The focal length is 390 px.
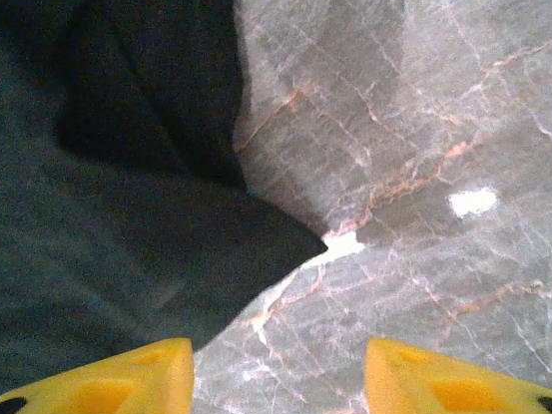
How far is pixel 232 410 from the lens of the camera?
0.513ft

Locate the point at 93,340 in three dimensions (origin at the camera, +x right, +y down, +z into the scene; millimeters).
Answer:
(-65, 47, 137)

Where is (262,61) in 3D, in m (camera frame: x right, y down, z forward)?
(-0.004, -0.037, 0.099)

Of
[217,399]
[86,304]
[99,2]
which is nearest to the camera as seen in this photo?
[99,2]

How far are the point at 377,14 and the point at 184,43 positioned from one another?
4.7cm

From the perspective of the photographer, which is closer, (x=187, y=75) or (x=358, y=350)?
(x=187, y=75)

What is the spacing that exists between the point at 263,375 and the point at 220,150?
0.089 m

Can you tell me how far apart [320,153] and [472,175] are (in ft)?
0.134

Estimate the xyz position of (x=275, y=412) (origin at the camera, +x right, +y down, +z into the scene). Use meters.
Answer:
(0.000, 0.081, 0.153)

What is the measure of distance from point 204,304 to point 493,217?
9.0 cm

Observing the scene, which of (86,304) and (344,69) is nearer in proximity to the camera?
(344,69)

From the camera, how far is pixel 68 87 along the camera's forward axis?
0.099 metres

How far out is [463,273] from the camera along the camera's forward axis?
11.6 centimetres

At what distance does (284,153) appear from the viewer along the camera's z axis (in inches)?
4.27

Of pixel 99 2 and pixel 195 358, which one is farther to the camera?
pixel 195 358

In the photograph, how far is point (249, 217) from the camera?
111 mm

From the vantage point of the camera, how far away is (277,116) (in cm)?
10.5

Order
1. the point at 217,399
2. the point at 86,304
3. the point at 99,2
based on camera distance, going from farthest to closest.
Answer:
the point at 217,399 → the point at 86,304 → the point at 99,2

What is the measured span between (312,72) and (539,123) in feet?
0.189

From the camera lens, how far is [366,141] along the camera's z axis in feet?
0.341

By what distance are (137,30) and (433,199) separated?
0.292ft

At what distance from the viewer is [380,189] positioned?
0.109 meters

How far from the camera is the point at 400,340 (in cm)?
12.9
